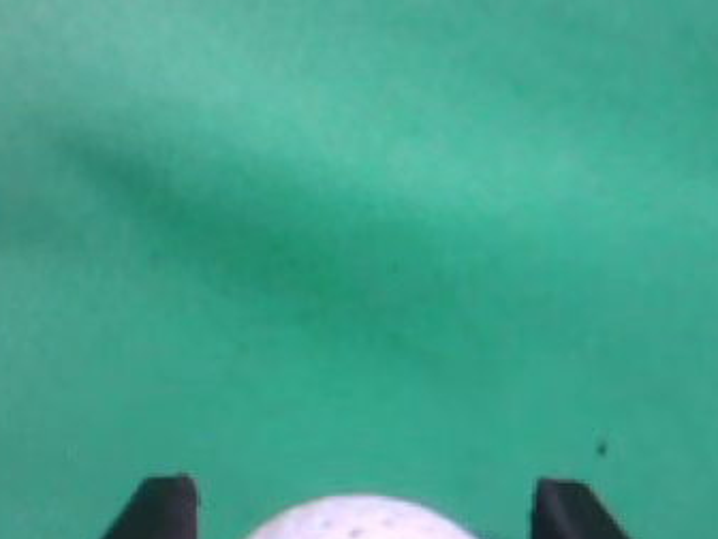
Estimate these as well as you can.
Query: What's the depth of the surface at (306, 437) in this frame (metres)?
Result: Maybe 0.135 metres.
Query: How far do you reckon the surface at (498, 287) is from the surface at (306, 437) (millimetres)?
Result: The distance is about 31 millimetres.
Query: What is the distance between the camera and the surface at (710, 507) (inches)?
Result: It's roughly 5.7 inches from the lens.
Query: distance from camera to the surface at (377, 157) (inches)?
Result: 5.1 inches or so.
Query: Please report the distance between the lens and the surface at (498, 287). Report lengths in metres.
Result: That's 0.135 metres.
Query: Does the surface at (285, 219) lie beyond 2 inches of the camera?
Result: yep
